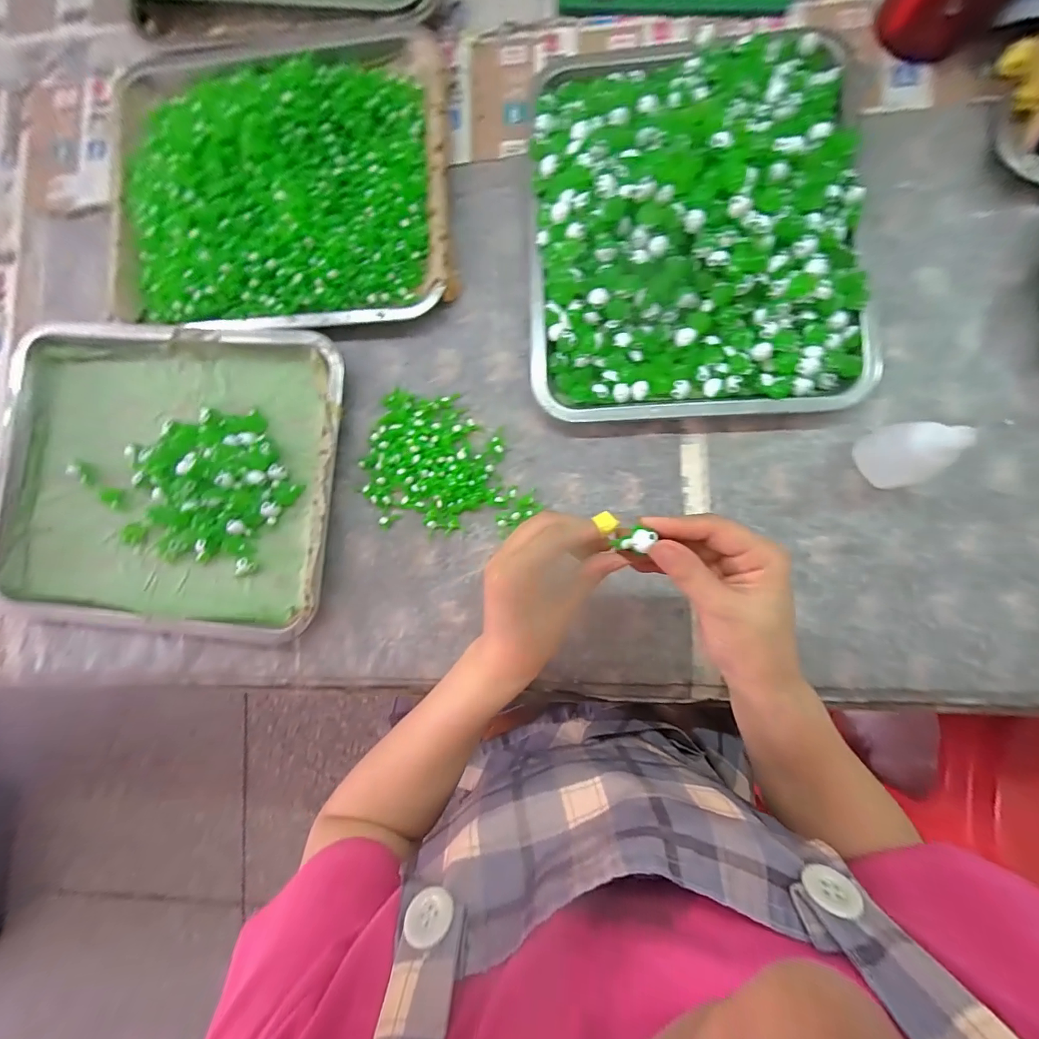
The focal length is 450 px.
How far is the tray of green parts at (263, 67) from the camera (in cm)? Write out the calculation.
Edge pixels: (112, 179), (447, 179)
True span ~ 28.7 cm
Apparent span = 447 - 112 = 335 px
Distance from the camera = focal length * true span / apparent span = 450 * 28.7 / 335 = 38.6 cm
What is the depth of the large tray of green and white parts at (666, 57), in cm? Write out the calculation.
Edge pixels: (689, 45), (689, 421)
True span ~ 28.6 cm
Apparent span = 421 - 45 = 376 px
Distance from the camera = focal length * true span / apparent span = 450 * 28.6 / 376 = 34.2 cm
